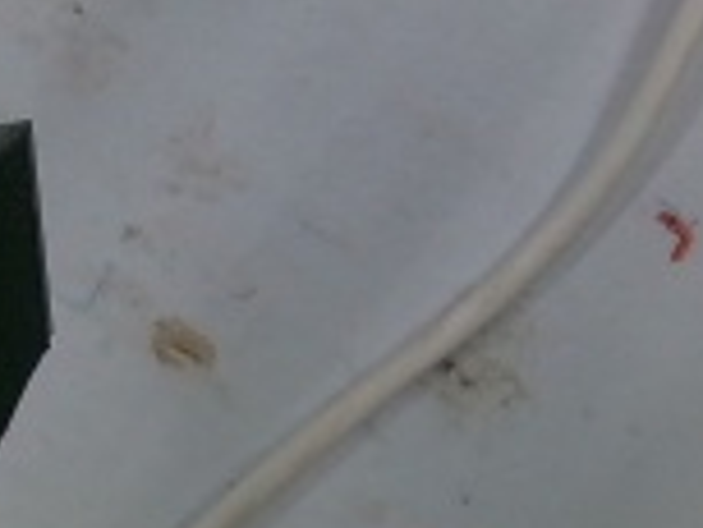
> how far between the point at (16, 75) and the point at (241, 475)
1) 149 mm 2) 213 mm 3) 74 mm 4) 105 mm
4
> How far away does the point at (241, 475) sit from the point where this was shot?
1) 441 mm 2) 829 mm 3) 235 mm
3
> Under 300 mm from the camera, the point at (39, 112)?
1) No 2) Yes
2
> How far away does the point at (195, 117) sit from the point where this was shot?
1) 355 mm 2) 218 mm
2
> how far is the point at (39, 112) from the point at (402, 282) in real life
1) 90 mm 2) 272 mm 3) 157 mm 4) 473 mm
1
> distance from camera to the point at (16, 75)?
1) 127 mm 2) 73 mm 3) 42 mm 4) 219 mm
4
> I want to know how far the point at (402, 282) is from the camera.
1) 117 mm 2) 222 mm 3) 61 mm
2
